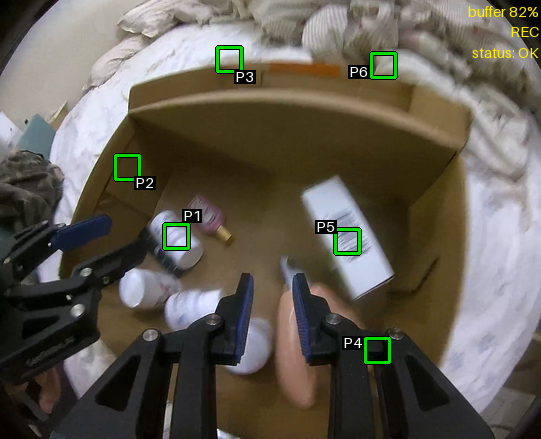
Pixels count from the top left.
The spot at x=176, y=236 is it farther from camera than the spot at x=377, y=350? Yes.
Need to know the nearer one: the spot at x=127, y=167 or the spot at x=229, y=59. The spot at x=127, y=167.
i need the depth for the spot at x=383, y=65 19.1 cm.
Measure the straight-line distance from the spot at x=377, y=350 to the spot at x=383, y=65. 31.6 cm.
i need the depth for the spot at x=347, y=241 12.6 cm.
